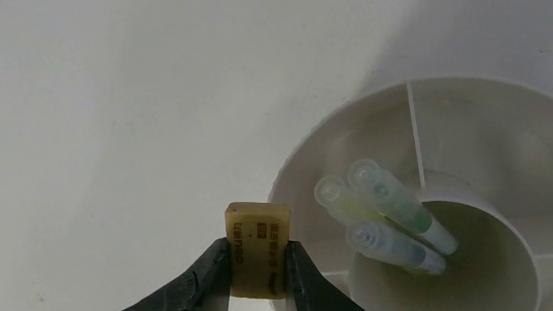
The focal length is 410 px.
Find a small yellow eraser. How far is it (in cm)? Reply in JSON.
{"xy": [256, 226], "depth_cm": 13.9}
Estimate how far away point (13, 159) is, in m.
0.351
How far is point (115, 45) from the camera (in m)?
0.302
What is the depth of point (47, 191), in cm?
34.3
